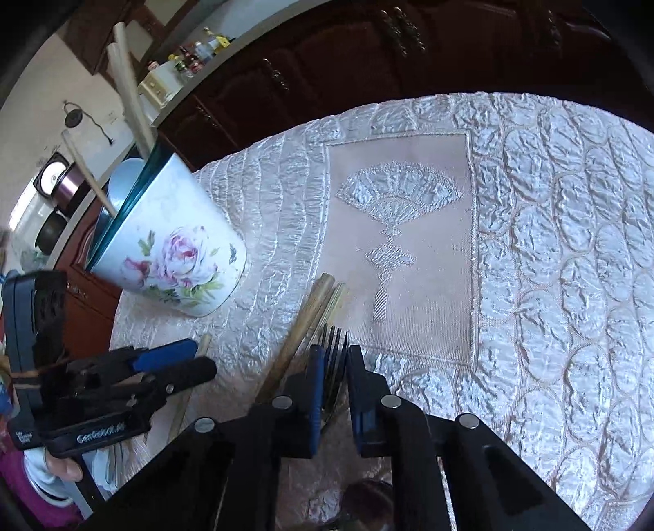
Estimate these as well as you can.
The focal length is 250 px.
Query: What's the camera's distance to point (354,177)? Measure in millimetres. Answer in JSON.
Result: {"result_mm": 160}
Query: Answer this for the image: point (309,192) closer to the camera than point (398,179)? Answer in JSON.
Result: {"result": false}
Query: Depth check: which is nearer the camera, point (378,423) or point (436,199)? Answer in JSON.
Result: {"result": "point (378,423)"}
Query: I'd like to know which is nearer the camera: point (234,443) or point (155,289). Answer in JSON.
Result: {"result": "point (234,443)"}
Query: How far from point (309,192) is point (155,289)? Measure in millimetres. Answer in JSON.
Result: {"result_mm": 138}
Query: Could you tell me how far apart point (354,177) and point (436,199) really are? Measure in millimetres. Answer in JSON.
Result: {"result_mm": 59}
Query: Find the real distance, not the image one, between point (398,179) and point (234,443). Measure in millimetres. Answer in JSON.
Result: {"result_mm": 158}
